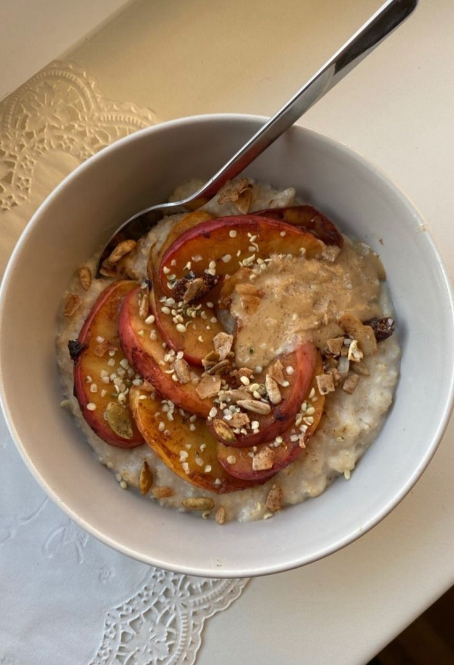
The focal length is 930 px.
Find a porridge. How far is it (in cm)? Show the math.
Location: (230, 353)
Edge pixels: (78, 420), (386, 287)
Size in pixels = √((386 − 78)² + (420 − 287)²) = 335 px
Physical size ≈ 12.6 cm
Depth = focal length × physical size ÷ size in pixels = 930 × 12.6 ÷ 335 = 35.0 cm
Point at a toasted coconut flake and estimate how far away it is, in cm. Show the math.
Location: (359, 333)
Edge pixels: (342, 314), (376, 351)
Size in pixels = √((376 − 342)² + (351 − 314)²) = 50 px
Physical size ≈ 1.9 cm
Depth = focal length × physical size ÷ size in pixels = 930 × 1.9 ÷ 50 = 35.3 cm
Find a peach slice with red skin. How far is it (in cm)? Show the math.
Location: (97, 362)
Edge pixels: (104, 289), (105, 442)
Size in pixels = √((105 − 104)² + (442 − 289)²) = 153 px
Physical size ≈ 5.8 cm
Depth = focal length × physical size ÷ size in pixels = 930 × 5.8 ÷ 153 = 35.3 cm
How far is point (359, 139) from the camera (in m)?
0.381
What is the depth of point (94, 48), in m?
0.387
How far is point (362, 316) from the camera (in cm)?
35.2
